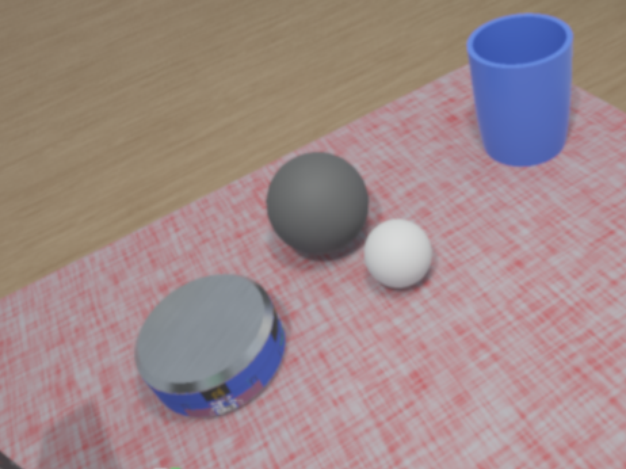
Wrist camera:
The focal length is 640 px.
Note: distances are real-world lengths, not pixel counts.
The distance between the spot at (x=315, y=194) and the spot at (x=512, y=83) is 14.9 cm.
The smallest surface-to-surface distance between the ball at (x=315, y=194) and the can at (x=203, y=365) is 3.5 cm.
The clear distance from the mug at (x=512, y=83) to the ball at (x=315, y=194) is 9.9 cm.
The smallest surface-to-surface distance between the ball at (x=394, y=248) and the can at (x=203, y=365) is 6.2 cm.
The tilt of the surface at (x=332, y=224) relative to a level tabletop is 78°.
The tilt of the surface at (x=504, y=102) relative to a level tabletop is 89°.
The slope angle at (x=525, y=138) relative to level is 86°.
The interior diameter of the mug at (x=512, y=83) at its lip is 6.3 cm.
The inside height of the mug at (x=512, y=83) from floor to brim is 8.0 cm.
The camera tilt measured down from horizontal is 43°.
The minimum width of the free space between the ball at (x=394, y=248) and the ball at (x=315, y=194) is 1.3 cm.
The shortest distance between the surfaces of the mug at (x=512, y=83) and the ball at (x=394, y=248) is 10.0 cm.
